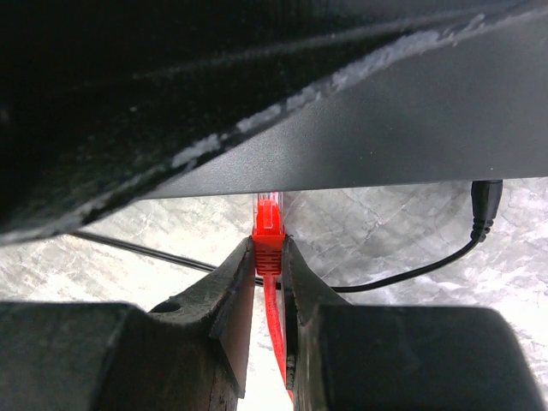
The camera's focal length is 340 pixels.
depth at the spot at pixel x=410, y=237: 13.8 cm
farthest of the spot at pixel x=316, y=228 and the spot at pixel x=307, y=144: The spot at pixel x=316, y=228
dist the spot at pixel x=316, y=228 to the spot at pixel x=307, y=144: 4.8 cm
